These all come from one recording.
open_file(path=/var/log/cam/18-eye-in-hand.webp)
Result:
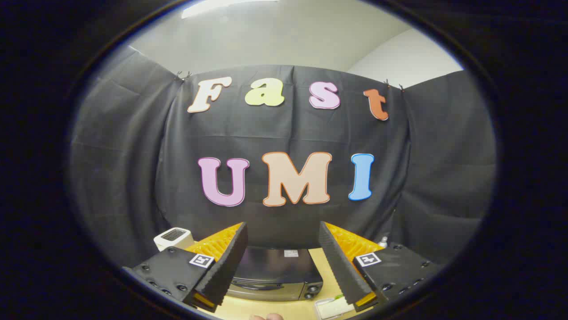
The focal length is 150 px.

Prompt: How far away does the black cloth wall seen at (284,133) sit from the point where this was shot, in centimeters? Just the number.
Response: 79.8

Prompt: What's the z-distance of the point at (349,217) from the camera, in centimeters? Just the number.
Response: 79.1

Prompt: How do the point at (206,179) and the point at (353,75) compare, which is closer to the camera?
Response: point at (206,179)

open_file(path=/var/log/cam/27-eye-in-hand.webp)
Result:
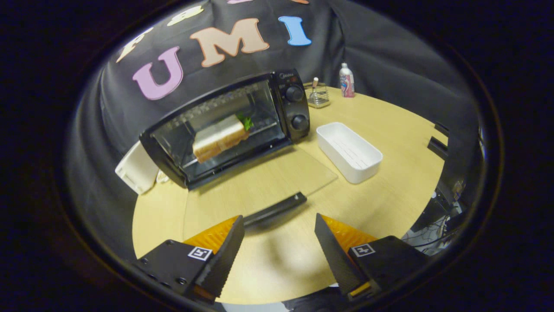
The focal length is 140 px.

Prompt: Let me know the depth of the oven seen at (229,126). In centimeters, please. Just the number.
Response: 26.6

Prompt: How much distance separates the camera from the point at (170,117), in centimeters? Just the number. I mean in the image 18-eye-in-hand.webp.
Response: 74.3

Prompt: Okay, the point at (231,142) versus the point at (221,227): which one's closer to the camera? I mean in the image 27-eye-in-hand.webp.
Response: point at (221,227)

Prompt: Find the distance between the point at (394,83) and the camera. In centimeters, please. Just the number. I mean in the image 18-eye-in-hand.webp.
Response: 89.4

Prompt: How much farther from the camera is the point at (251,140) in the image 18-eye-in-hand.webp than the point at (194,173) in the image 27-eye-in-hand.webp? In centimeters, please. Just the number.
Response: 49.6

